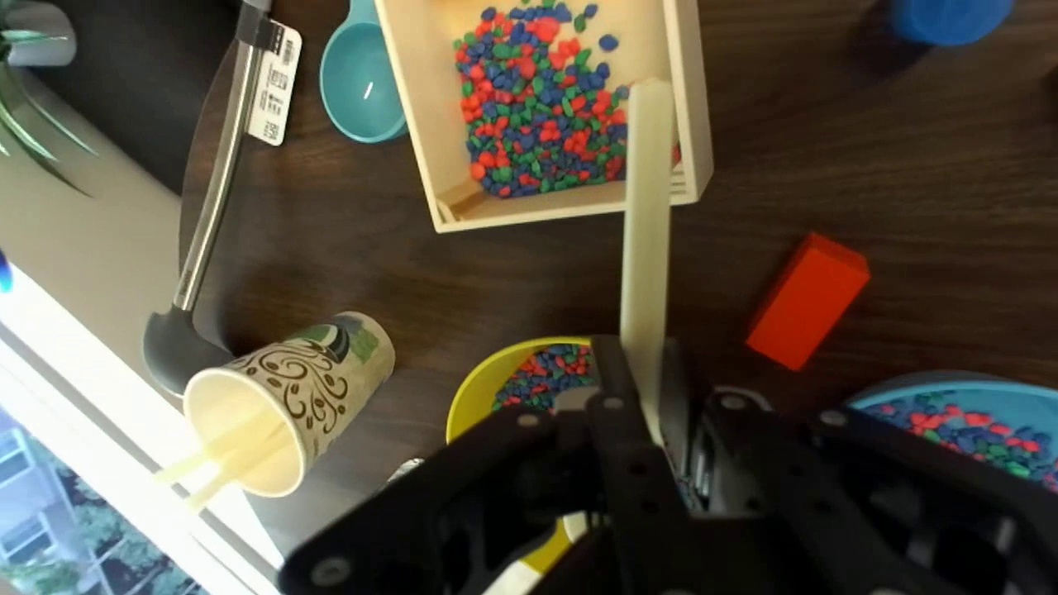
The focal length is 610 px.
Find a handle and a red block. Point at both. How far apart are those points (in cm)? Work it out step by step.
Handle: at (645, 249), depth ≈ 15.4 cm
Red block: at (810, 301), depth ≈ 28.6 cm
Gap in the image plane ≈ 10.3 cm
Depth gap = 28.6 - 15.4 = 13.2 cm
Straight-line distance = √(gap in the image plane² + depth gap²) = √(10.3² + 13.2²) = 16.7 cm
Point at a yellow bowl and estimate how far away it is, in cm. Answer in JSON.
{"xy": [475, 388], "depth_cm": 34.5}
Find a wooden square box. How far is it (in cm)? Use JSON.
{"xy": [690, 108], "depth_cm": 25.2}
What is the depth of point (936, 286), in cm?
29.2
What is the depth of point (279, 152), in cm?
40.6
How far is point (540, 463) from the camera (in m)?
0.117
